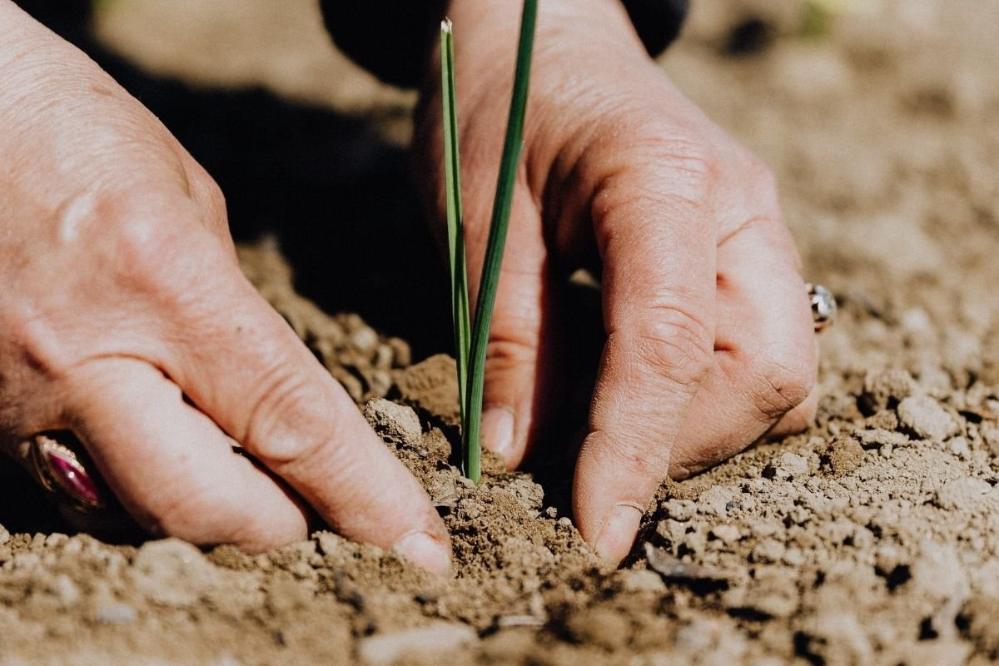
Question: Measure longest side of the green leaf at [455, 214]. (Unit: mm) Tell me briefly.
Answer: Somewhere around 79 mm.

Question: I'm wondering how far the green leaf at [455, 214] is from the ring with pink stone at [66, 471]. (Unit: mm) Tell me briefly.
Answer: Looks like 87 mm.

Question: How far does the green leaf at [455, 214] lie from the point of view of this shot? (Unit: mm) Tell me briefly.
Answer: The depth is 268 mm.

